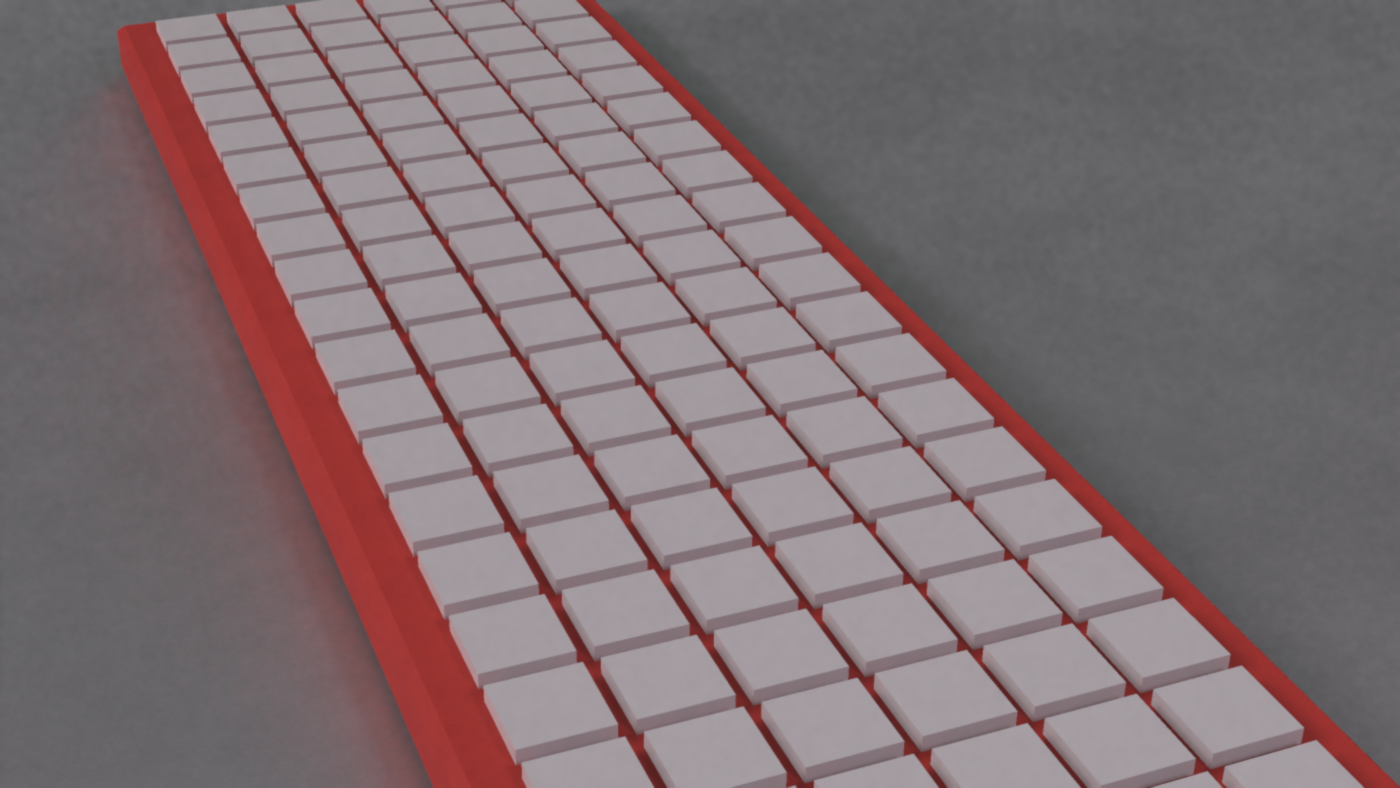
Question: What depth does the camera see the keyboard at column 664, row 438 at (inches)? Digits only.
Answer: 14.9

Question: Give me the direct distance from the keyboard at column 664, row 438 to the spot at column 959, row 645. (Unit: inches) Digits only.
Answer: 2.9

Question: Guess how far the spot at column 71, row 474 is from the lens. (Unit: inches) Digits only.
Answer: 15.6

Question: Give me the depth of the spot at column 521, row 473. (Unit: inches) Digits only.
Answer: 14.5

